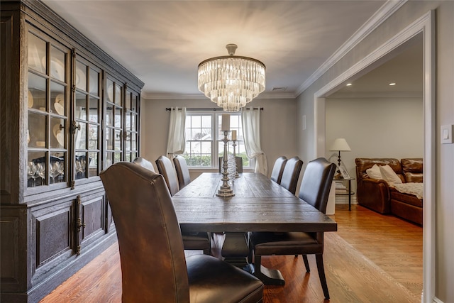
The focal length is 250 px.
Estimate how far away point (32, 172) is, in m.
1.977
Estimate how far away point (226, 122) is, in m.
1.974
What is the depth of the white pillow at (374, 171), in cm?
486.3
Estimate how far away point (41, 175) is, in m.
2.061
